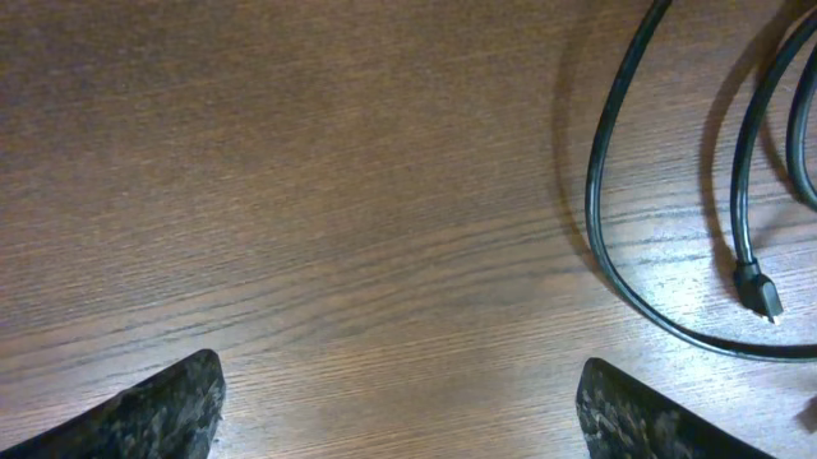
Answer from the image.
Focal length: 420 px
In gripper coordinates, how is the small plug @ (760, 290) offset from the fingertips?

Right by 162 millimetres, down by 36 millimetres, forward by 87 millimetres.

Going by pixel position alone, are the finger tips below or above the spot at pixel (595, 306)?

Below.

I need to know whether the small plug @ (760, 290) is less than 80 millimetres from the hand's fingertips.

No.

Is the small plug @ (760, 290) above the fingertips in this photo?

Yes.

